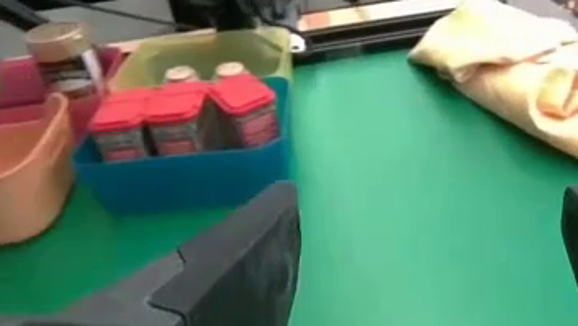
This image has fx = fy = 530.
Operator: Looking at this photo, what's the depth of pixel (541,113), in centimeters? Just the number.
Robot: 48.5
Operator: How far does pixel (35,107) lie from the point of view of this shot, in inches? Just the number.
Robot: 23.1
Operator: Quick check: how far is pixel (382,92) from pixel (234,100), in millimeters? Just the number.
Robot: 209
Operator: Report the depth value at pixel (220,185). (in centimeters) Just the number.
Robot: 49.9
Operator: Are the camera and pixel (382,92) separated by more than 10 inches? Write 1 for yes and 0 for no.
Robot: 1
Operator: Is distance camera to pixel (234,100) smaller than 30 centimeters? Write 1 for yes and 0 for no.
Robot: 0
